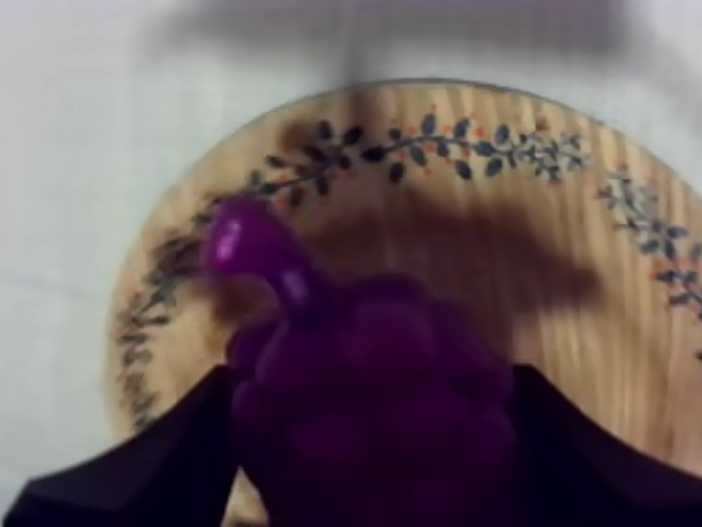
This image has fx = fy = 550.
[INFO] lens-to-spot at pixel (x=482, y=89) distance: 17.1 cm
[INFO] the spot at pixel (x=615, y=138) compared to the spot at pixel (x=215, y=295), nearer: the spot at pixel (x=615, y=138)
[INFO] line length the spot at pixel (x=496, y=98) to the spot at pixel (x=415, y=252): 6.2 cm
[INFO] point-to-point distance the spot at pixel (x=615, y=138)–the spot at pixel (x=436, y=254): 7.6 cm
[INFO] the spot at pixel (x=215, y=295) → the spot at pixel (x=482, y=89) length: 13.1 cm
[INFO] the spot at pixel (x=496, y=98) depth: 17.0 cm
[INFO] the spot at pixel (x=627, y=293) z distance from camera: 17.8 cm
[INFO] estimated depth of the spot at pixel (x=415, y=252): 19.6 cm
